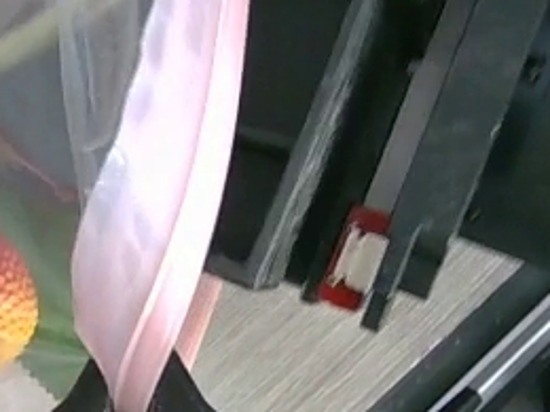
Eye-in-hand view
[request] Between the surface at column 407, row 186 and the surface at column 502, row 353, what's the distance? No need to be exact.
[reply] 14 inches
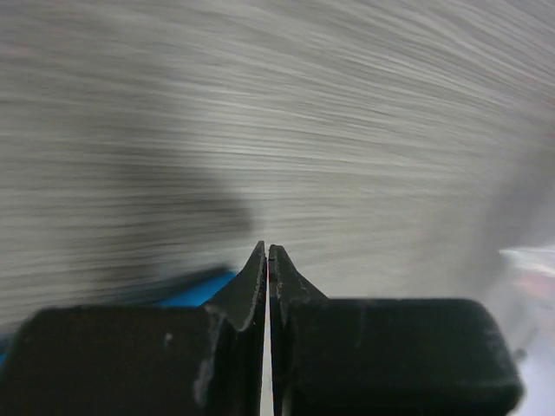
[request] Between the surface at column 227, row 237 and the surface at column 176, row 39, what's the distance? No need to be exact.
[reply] 3 inches
